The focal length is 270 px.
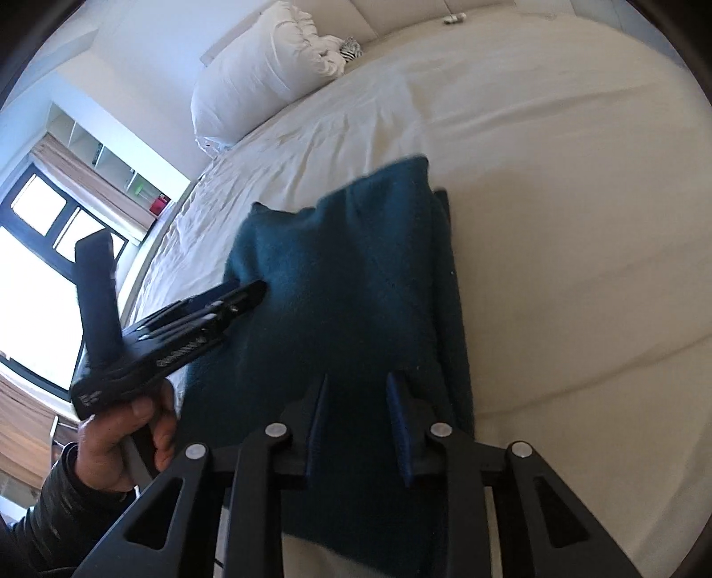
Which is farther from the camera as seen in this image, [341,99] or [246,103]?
[246,103]

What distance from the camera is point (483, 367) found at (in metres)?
0.128

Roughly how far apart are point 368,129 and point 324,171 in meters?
0.097

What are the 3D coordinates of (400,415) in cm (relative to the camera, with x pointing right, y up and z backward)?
(1.5, -3.5, -8.6)

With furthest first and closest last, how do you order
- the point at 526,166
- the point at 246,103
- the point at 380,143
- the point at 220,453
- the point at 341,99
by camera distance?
the point at 246,103 → the point at 341,99 → the point at 380,143 → the point at 526,166 → the point at 220,453

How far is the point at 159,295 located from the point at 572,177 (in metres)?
0.702

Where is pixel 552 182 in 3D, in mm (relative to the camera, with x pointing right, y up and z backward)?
(145, 93, -148)

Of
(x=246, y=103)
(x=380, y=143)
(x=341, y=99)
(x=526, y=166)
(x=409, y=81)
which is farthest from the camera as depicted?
(x=246, y=103)

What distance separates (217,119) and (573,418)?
1.265 metres

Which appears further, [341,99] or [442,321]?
[341,99]

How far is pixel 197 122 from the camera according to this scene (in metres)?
0.802

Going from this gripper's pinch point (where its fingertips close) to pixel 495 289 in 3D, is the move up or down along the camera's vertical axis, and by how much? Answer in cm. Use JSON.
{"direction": "up", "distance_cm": 4.8}

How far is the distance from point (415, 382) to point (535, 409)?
0.207 ft

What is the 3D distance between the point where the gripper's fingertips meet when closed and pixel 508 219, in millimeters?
143

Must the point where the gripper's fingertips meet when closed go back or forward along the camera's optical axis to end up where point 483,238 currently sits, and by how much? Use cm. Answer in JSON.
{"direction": "forward", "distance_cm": 3.2}

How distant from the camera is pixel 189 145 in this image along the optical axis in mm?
1503

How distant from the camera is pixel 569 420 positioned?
0.091 m

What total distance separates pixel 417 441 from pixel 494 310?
0.314 feet

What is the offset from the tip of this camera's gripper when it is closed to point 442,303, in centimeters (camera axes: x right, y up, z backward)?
(4.2, 4.0, -0.5)

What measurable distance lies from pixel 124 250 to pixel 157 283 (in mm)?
1963

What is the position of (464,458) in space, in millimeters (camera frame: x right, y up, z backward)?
(29, -40, -62)

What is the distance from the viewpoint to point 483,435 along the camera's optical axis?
0.112 meters

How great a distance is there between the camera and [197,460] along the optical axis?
0.058 metres

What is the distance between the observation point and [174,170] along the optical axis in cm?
146.8

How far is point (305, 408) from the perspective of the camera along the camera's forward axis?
8.9 cm

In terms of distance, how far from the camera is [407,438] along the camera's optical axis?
0.074m

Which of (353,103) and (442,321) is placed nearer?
(442,321)
